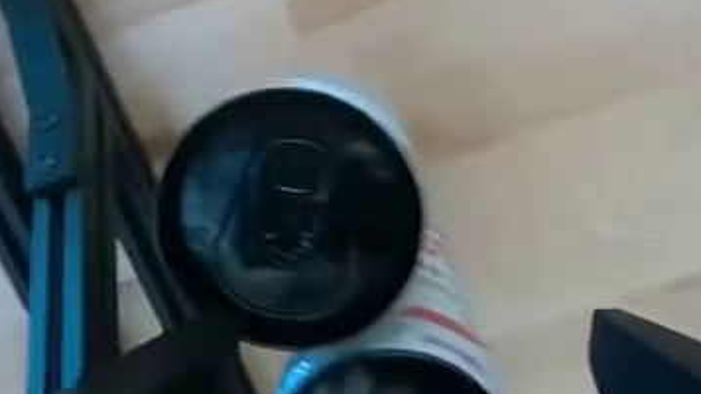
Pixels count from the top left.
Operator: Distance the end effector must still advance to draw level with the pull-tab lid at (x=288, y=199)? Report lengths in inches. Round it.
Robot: 1 in
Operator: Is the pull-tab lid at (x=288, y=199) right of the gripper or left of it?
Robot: Left
